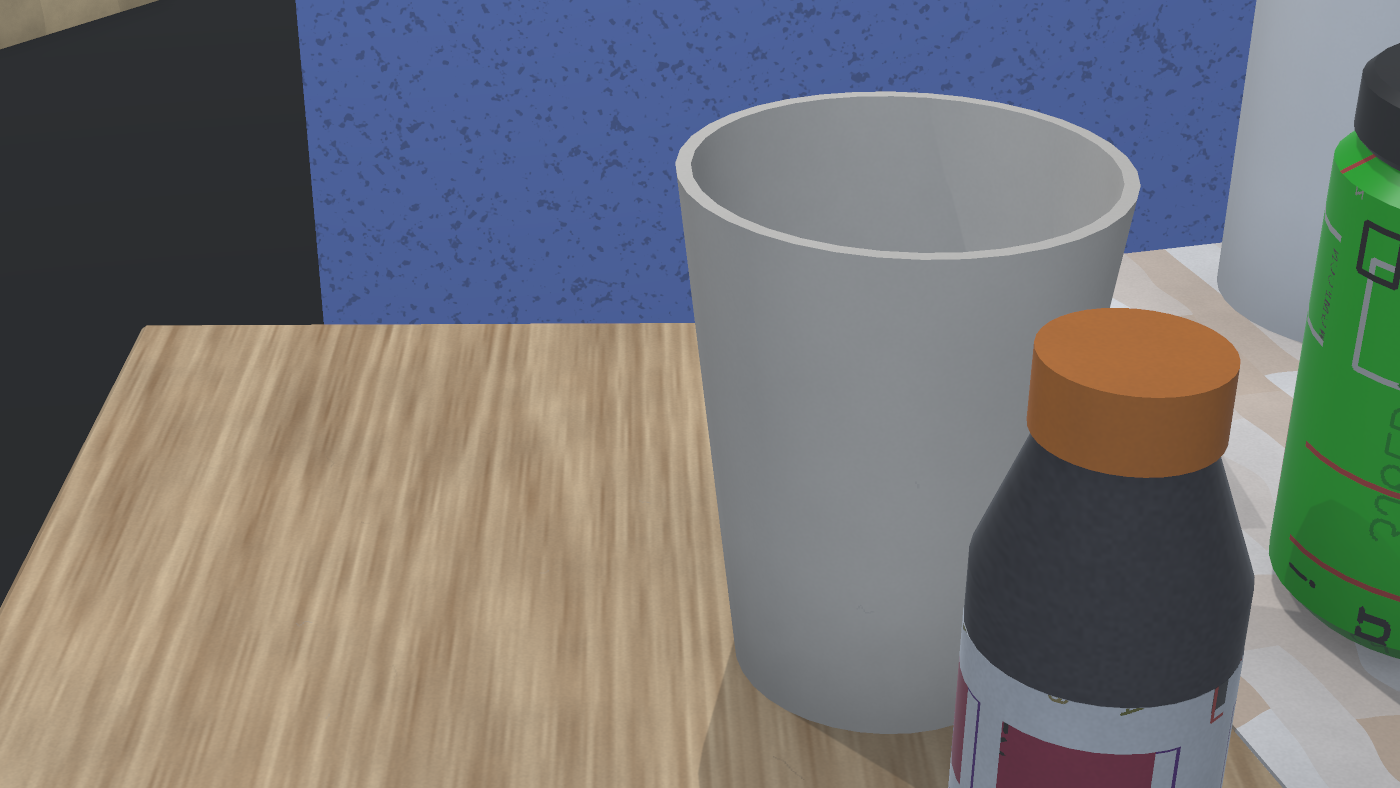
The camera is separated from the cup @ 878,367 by 14.0 inches.
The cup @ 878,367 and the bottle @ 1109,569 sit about 3.1 inches from each other.
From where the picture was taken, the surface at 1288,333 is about 22.4 inches away.
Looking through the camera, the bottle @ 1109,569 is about 11.4 inches away.
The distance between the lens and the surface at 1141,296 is 23.4 inches.
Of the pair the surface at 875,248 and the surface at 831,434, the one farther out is the surface at 875,248.
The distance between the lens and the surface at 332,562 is 18.2 inches.
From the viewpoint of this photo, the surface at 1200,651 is 11.6 inches away.
